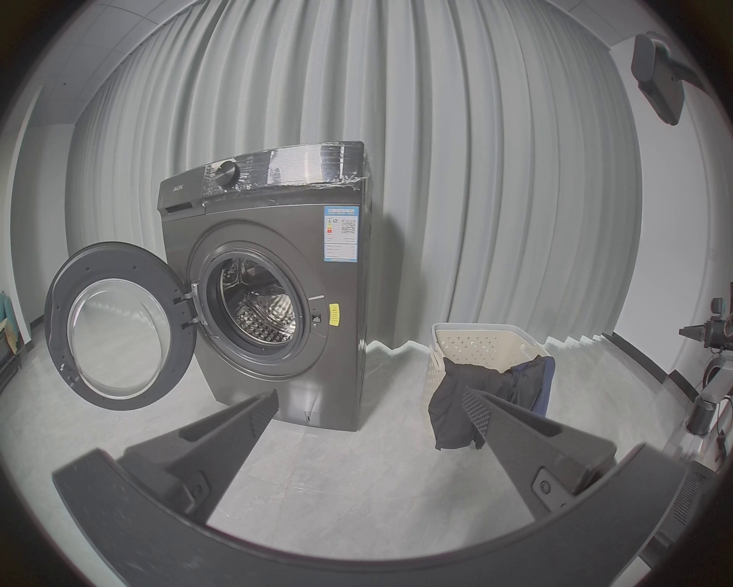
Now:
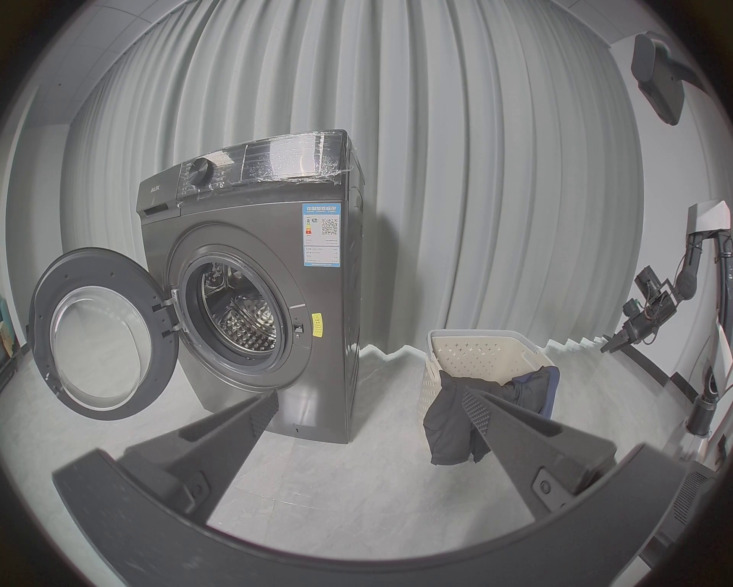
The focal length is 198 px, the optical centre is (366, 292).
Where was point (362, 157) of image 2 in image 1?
[371, 162]
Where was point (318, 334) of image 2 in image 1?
[335, 323]
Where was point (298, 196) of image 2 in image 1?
[320, 199]
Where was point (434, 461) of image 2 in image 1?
[438, 446]
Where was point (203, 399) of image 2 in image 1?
[215, 391]
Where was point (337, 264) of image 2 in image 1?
[354, 260]
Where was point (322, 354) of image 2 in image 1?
[336, 343]
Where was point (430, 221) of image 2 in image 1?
[433, 222]
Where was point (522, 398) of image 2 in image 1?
[519, 384]
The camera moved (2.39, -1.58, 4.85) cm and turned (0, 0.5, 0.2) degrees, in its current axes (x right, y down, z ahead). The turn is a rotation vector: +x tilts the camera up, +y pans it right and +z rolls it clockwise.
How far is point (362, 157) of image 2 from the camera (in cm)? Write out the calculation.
Same point in image 1: (371, 162)
Lens distortion: too large to triangulate
Depth by eye ≈ 72.8 cm
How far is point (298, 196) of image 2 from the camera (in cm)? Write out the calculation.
Same point in image 1: (320, 199)
Lens distortion: too large to triangulate
Depth by eye ≈ 30.8 cm
